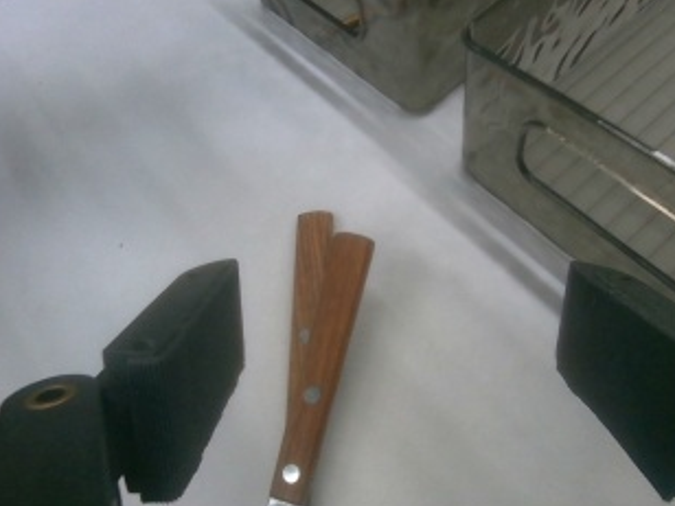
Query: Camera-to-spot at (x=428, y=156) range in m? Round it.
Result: 0.23 metres
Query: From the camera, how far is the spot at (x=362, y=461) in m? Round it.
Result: 0.18 metres
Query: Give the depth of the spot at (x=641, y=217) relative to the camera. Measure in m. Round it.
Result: 0.20 metres
